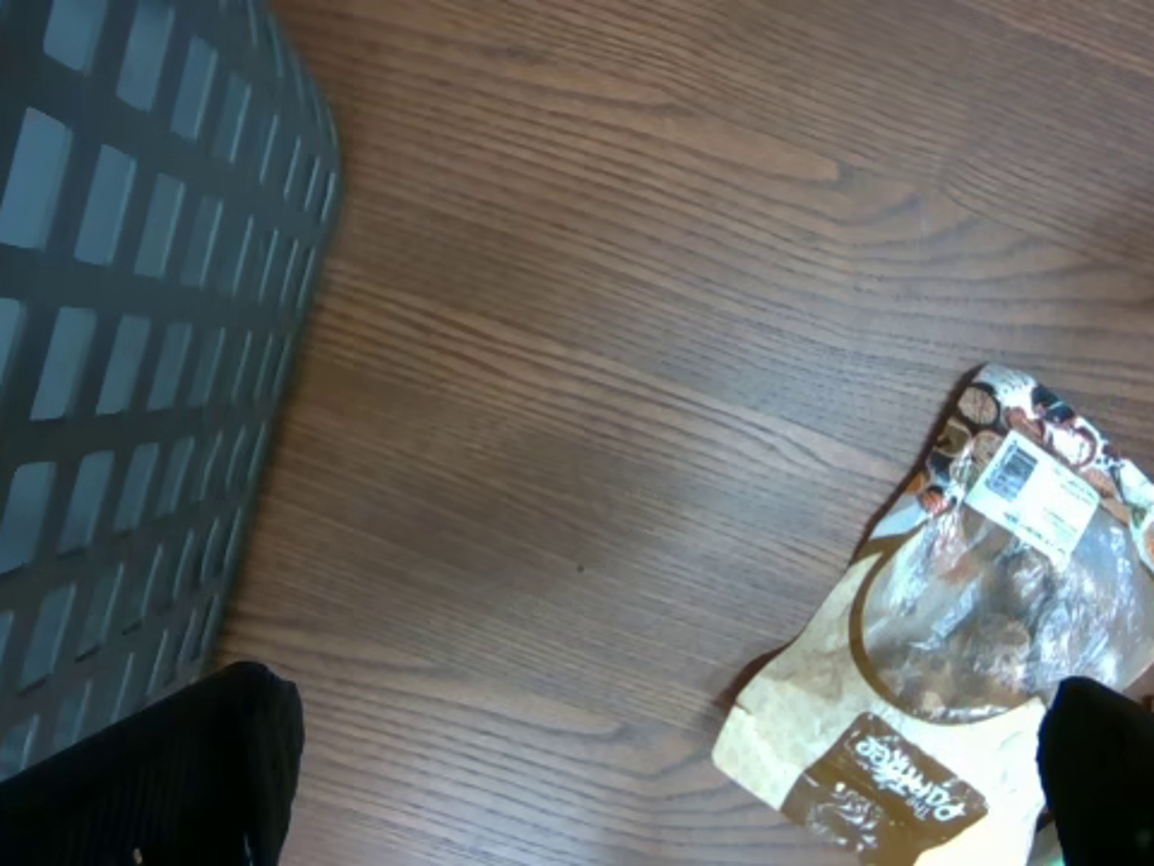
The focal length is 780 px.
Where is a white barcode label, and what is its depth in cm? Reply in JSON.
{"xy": [1032, 496], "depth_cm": 34.6}
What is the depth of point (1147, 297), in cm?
37.5
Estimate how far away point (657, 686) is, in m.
0.38
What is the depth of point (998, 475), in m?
0.35
